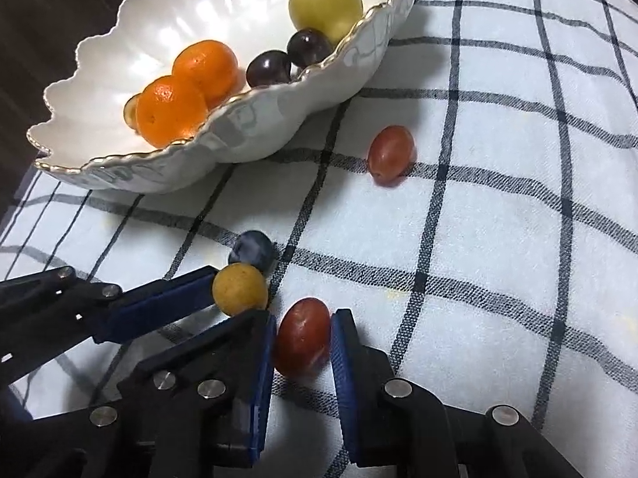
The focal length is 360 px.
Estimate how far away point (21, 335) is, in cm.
9.8
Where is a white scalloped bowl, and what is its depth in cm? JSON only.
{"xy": [239, 114], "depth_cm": 11.8}
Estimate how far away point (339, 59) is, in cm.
12.5
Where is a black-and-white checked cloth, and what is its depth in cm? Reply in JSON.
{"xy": [531, 230], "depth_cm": 12.2}
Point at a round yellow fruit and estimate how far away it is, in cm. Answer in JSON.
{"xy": [239, 289], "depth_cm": 13.2}
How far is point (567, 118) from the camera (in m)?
0.136
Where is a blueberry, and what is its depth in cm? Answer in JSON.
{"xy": [252, 248], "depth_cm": 15.1}
